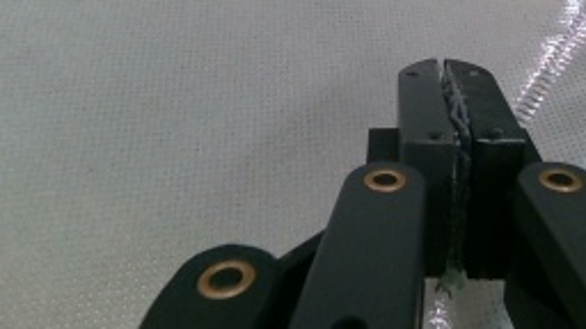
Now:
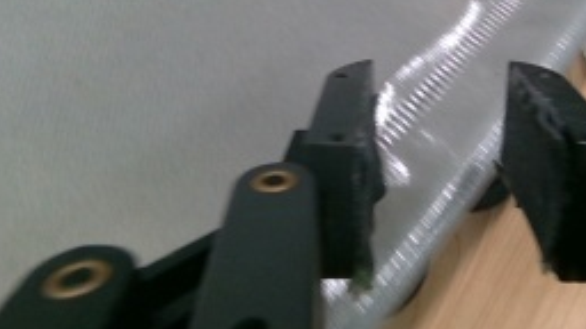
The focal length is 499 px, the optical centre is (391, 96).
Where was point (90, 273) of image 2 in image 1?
on the gripper
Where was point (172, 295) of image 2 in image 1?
on the gripper
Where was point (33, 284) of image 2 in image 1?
on the gripper
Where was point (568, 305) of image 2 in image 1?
out of view
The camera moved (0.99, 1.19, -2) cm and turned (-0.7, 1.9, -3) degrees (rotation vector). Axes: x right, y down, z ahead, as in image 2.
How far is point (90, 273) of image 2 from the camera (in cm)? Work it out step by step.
Same point in image 1: it moves with the camera, so can't triangulate
Estimated depth ≈ 5.8 cm
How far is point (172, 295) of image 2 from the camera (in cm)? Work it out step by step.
Same point in image 1: it moves with the camera, so can't triangulate
Estimated depth ≈ 6.6 cm
